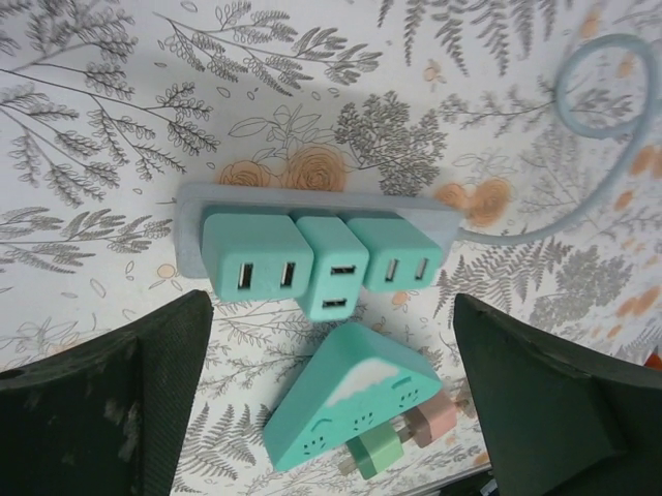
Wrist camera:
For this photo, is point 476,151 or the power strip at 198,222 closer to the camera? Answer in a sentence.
Looking at point 476,151 and the power strip at 198,222, the camera sits closer to the power strip at 198,222.
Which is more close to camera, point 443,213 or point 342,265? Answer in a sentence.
Comparing point 443,213 and point 342,265, the smaller distance from the camera belongs to point 342,265.
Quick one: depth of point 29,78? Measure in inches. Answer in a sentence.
The estimated depth of point 29,78 from the camera is 6.4 inches.
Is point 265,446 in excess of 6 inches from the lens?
Yes
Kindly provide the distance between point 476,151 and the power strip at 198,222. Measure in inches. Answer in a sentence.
As the crow flies, point 476,151 to the power strip at 198,222 is 7.6 inches.
